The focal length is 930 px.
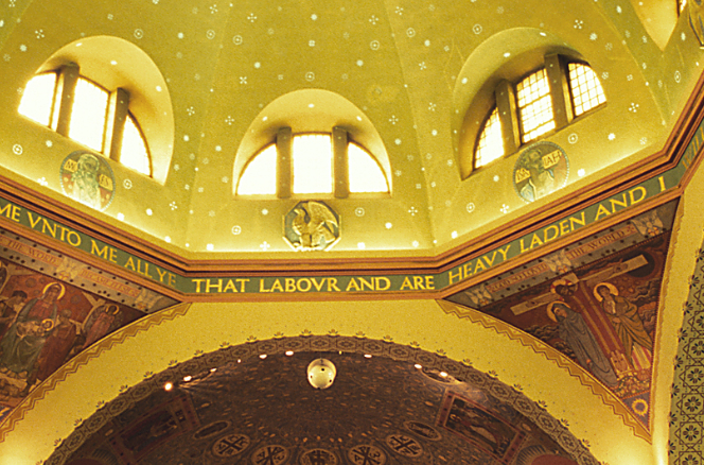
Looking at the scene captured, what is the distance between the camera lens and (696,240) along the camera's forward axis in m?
12.6

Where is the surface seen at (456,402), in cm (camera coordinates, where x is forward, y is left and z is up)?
(1755, -195, -323)

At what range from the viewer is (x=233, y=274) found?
15.1 m

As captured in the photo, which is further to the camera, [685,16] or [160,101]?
[160,101]

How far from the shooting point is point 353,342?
48.8 ft

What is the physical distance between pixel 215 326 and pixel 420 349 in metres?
3.29

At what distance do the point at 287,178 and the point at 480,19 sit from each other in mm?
4042

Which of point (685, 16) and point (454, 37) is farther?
point (454, 37)

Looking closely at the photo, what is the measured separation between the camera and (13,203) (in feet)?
43.0

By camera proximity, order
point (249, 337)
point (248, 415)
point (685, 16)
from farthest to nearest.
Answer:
1. point (248, 415)
2. point (249, 337)
3. point (685, 16)

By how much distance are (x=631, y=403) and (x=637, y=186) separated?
3.31m

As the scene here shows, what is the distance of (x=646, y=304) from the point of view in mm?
13607

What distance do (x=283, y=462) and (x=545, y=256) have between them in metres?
9.39

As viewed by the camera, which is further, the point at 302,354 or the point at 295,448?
the point at 295,448

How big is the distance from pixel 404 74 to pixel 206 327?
5255 millimetres

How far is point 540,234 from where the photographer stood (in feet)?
45.8

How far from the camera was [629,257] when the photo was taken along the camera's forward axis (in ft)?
44.2

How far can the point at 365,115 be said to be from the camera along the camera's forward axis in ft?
52.5

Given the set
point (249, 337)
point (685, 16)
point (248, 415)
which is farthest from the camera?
point (248, 415)

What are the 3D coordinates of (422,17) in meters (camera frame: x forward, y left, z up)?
(15.19, -1.09, 3.38)

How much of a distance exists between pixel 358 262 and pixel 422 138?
237cm

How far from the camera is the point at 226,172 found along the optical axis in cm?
1567

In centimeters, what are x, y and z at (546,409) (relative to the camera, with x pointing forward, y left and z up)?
(1423, -294, -270)
